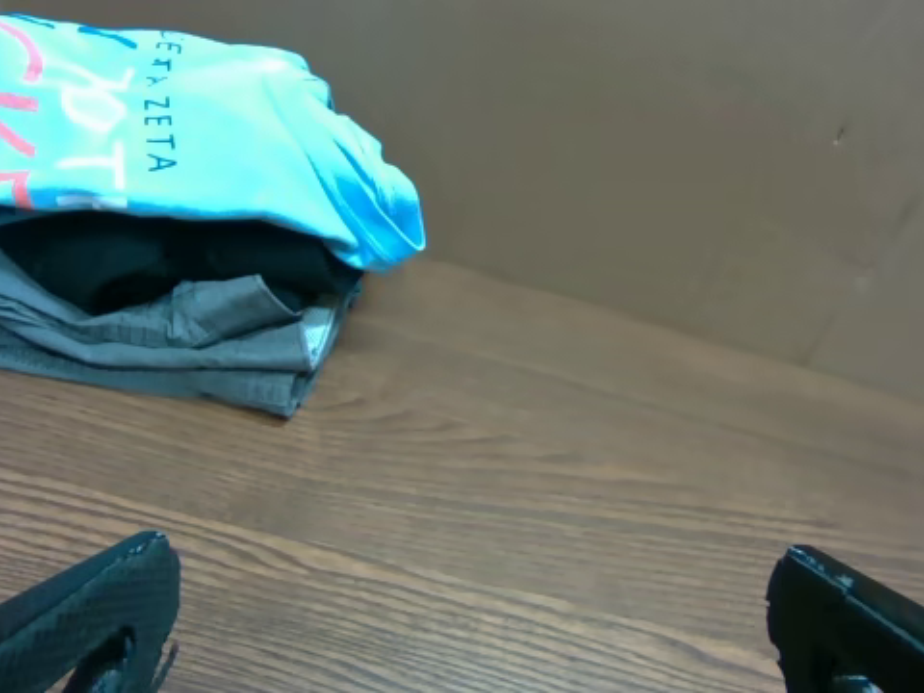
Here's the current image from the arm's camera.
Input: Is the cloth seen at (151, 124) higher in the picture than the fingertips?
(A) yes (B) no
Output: (A)
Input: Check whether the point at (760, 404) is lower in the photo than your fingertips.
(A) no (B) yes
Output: (A)
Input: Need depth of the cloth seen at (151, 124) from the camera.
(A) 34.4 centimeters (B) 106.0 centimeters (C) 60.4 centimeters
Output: (A)
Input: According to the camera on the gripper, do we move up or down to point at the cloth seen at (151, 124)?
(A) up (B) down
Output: (A)
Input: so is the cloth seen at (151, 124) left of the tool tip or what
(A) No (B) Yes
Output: (B)
